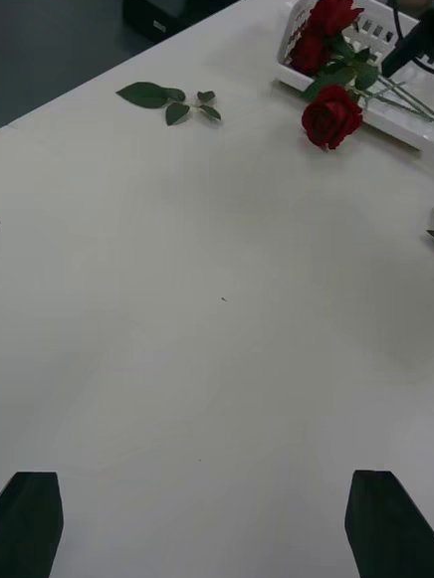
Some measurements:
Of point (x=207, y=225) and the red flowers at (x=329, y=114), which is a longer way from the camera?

That would be the red flowers at (x=329, y=114).

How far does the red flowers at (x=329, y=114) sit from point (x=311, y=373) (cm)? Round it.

Looks like 41 cm.

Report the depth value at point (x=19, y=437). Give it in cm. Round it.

Its depth is about 31 cm.

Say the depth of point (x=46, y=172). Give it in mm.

Looks like 463 mm.

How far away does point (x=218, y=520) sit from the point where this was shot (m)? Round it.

The depth is 0.31 m.

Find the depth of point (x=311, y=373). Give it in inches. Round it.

16 in, roughly.

